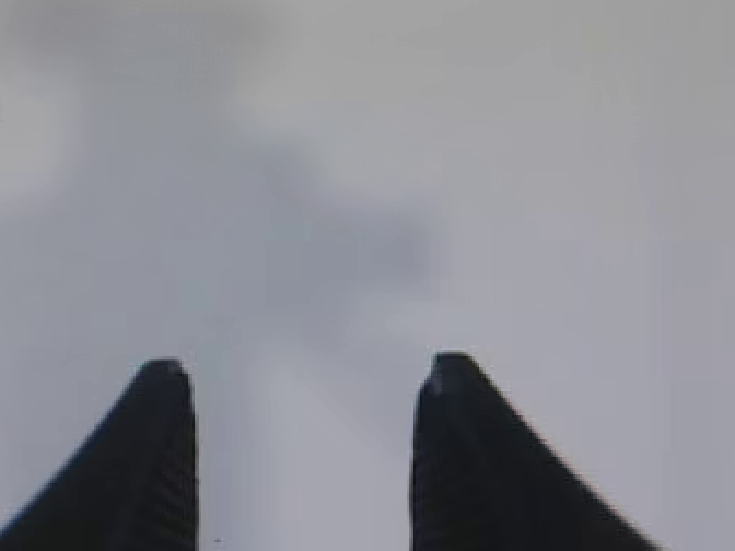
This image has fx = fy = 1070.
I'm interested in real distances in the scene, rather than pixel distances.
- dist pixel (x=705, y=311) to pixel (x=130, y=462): 322 mm
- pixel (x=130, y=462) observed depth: 93 mm
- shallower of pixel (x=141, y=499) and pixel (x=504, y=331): pixel (x=141, y=499)
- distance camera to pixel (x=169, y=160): 390 mm
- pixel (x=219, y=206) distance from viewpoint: 387 mm
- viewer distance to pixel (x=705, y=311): 385 mm
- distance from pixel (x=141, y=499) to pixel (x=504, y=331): 300 mm
